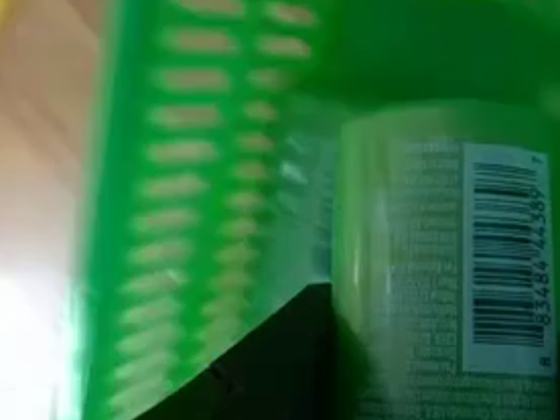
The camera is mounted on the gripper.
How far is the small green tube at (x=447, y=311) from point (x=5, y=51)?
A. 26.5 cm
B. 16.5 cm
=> B
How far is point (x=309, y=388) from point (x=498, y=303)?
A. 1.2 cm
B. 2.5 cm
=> B
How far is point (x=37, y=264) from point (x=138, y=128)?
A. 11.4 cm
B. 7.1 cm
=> A
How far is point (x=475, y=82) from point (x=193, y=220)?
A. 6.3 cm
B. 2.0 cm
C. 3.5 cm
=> A
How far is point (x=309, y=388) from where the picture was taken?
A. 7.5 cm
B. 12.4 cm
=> A
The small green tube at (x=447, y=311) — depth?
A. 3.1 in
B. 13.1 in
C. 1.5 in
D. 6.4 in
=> A
